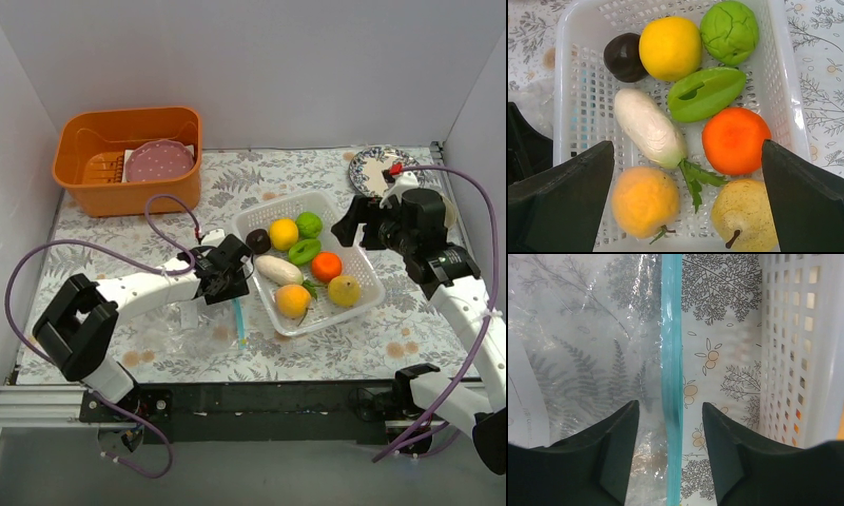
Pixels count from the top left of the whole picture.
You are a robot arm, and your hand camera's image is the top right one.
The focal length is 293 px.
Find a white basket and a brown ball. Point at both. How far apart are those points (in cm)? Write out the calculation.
White basket: pixel (564, 77), depth: about 34.5 cm
Brown ball: pixel (624, 57), depth: about 36.5 cm
Difference across the image: about 7.2 cm
Depth difference = 36.5 - 34.5 = 2.0 cm
Straight-line distance = sqrt(difference across the image^2 + depth difference^2) = sqrt(7.2^2 + 2.0^2) = 7.5 cm
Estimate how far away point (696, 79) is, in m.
0.335
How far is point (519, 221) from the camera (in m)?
0.068
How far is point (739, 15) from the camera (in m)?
0.314
